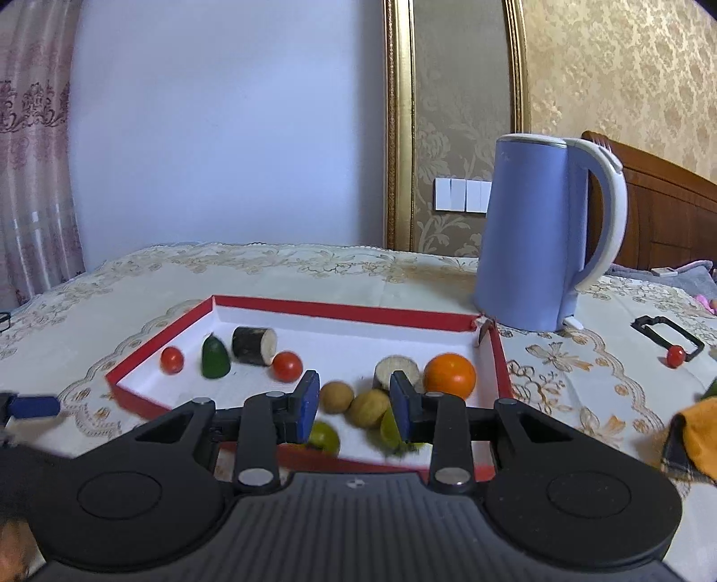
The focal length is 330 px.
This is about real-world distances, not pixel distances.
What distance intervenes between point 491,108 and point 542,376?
79.9cm

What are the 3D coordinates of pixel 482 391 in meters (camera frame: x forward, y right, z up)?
(0.263, 0.109, -0.079)

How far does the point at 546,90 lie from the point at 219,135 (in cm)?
103.1

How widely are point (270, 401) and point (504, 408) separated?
65mm

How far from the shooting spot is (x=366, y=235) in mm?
1007

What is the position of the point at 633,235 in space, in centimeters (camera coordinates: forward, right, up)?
(79.1, 90.3, 20.2)

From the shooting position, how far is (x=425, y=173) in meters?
0.846

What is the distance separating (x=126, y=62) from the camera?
0.773 m

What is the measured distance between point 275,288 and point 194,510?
461 mm

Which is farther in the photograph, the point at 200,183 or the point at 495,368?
the point at 200,183

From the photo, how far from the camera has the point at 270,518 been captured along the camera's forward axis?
0.045m

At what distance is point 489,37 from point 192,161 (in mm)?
986

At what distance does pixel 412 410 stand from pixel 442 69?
946 millimetres

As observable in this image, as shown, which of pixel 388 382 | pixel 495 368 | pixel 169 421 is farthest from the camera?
pixel 495 368

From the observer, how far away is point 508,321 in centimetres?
38.0

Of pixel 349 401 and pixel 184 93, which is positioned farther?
pixel 184 93

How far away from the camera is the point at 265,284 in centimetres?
50.9

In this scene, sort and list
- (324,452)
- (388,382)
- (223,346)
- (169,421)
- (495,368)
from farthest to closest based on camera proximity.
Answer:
(223,346) > (495,368) > (388,382) > (324,452) > (169,421)

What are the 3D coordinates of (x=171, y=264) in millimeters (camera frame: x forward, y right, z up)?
(616, -374, 69)

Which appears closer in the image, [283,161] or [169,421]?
[169,421]

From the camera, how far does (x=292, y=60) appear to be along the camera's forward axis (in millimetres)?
811

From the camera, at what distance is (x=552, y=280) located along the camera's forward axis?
0.340 m

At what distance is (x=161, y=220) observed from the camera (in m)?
1.000
